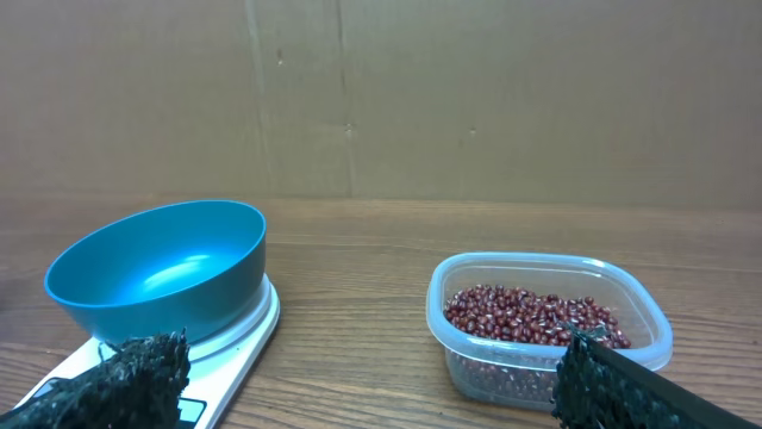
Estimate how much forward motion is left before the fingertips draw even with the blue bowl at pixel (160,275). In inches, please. approx. 10 inches
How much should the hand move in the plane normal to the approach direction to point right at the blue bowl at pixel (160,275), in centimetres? left 22 centimetres; down 15 centimetres
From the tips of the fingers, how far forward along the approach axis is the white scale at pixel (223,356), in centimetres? approx. 16 centimetres
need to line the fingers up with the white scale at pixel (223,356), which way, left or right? left
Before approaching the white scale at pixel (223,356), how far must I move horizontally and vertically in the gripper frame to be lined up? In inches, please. left 5 inches; down 7 inches
